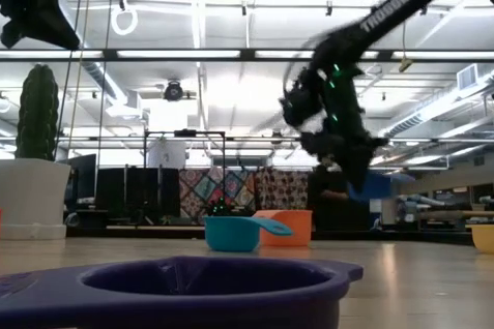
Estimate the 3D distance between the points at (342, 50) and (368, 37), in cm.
4.6
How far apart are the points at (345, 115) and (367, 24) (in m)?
0.155
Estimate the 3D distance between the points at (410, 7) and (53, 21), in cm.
54.8
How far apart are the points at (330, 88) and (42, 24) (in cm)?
46.7
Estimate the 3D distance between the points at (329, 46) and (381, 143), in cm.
19.6
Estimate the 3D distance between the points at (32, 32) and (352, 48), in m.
0.514
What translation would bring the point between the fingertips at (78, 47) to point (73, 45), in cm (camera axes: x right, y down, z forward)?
-0.3, 0.2, -1.2
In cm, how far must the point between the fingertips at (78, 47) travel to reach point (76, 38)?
1.5
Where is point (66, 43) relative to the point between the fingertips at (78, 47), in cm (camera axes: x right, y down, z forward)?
-1.5, -0.2, -0.6
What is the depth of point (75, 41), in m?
0.513
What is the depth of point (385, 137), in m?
0.617
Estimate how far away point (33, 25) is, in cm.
50.1
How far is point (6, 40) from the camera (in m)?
0.526
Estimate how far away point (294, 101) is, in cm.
63.6
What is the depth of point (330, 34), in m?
0.597
